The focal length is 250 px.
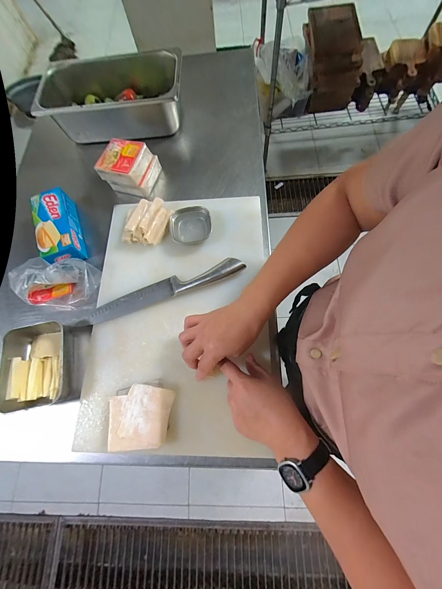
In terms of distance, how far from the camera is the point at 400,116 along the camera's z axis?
1401mm

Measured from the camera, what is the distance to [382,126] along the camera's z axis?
5.807 feet

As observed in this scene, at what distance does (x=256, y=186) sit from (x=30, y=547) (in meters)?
1.84

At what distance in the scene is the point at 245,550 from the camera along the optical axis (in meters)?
1.19

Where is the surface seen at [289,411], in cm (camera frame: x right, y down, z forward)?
(8.3, 14.1, 29.7)

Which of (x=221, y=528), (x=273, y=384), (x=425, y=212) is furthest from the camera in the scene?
(x=221, y=528)

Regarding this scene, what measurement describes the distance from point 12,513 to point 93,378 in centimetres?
137.3

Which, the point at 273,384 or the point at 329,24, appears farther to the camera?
the point at 329,24

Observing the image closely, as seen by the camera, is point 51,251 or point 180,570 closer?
point 51,251

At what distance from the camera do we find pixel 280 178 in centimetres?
168.2

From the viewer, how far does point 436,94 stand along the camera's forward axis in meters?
1.44

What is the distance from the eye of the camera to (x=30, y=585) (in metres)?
1.08

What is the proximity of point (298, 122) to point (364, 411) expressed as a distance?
1.67 m

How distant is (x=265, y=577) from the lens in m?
1.11

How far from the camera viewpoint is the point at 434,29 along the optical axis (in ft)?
4.18

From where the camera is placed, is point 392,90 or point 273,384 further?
point 392,90

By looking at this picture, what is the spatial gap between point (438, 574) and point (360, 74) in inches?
68.74

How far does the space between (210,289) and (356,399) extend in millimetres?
289

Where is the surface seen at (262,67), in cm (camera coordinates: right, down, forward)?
(22.4, -122.8, 133.2)

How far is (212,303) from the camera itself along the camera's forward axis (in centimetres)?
43.8

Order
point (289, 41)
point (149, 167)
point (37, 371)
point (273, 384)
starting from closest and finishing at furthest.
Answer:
point (273, 384)
point (37, 371)
point (149, 167)
point (289, 41)

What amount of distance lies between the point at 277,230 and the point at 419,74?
0.94 meters

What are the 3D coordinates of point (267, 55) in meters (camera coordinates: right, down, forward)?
(0.247, -1.262, 1.303)
